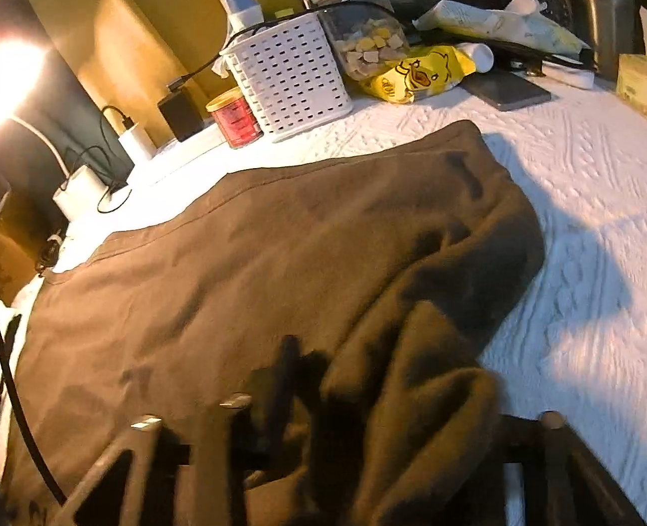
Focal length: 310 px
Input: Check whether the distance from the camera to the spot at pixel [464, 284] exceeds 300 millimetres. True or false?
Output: false
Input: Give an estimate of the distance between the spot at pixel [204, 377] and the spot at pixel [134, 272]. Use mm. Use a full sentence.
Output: distance from the spot at pixel [204, 377] to the spot at pixel [134, 272] is roughly 145 millimetres
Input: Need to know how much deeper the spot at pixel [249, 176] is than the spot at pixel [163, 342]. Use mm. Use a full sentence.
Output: Relative to the camera, the spot at pixel [249, 176] is deeper than the spot at pixel [163, 342] by 64 millimetres.
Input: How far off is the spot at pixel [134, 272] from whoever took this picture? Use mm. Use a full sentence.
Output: The spot at pixel [134, 272] sits 235 millimetres from the camera.
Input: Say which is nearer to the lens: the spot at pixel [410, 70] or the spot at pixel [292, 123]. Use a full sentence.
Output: For the spot at pixel [410, 70] versus the spot at pixel [292, 123], closer to the camera is the spot at pixel [410, 70].
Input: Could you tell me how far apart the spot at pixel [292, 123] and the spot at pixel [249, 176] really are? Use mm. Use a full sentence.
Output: The spot at pixel [292, 123] and the spot at pixel [249, 176] are 89 millimetres apart.
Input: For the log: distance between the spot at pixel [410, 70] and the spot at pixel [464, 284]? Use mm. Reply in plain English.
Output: Straight-line distance, the spot at pixel [410, 70] to the spot at pixel [464, 284]: 214 millimetres.
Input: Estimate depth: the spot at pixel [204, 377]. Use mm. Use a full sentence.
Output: The spot at pixel [204, 377] has a depth from the camera of 146 millimetres.
